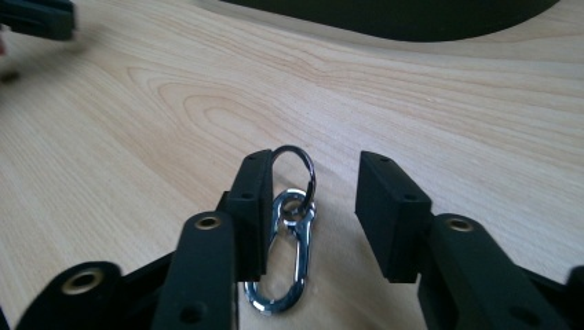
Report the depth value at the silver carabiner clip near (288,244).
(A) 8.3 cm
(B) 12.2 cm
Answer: (B) 12.2 cm
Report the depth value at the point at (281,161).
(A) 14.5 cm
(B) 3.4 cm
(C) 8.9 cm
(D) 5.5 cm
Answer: (A) 14.5 cm
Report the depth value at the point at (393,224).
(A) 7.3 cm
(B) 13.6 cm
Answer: (A) 7.3 cm
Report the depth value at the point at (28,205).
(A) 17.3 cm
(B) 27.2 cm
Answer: (A) 17.3 cm
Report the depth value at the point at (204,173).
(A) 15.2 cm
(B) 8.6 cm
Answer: (A) 15.2 cm
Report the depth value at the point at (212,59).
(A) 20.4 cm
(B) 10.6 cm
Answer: (A) 20.4 cm
